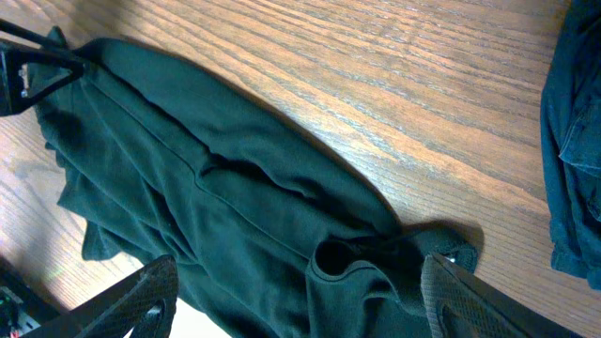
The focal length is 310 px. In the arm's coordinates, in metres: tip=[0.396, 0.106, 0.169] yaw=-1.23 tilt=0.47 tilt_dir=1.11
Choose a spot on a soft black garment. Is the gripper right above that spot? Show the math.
Soft black garment: at (201, 186)
Going straight down, the gripper lands at: (367, 190)
Offset right in the image ≈ -0.153 m
Offset up in the image ≈ -0.003 m
Image right, in the arm's axes = (cos(yaw), sin(yaw)) = (cos(-1.23), sin(-1.23)) = (0.334, -0.942)
Image up, in the arm's axes = (-sin(yaw), cos(yaw)) = (0.942, 0.334)
Move = offset right * image right + offset up * image up = -0.153 * (0.334, -0.942) + (-0.003) * (0.942, 0.334) = (-0.054, 0.143) m
Target = tip + move = (0.396, 0.106) + (-0.054, 0.143) = (0.342, 0.249) m
Distance to move = sqrt((-0.054)^2 + 0.143^2) = 0.153 m
Lined up (within 0.02 m)? 0.153 >= 0.02, so no
